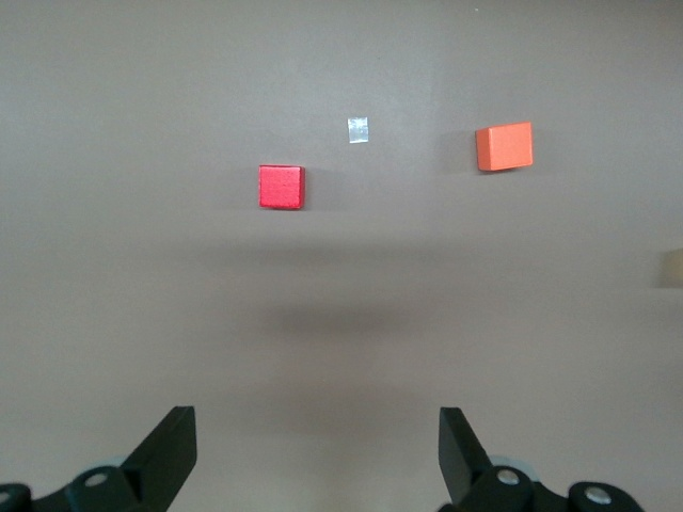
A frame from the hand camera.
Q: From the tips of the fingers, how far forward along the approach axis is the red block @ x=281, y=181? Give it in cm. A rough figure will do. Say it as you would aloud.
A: thirty-two centimetres
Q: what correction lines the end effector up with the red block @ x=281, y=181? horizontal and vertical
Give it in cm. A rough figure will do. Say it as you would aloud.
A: left by six centimetres, up by twelve centimetres
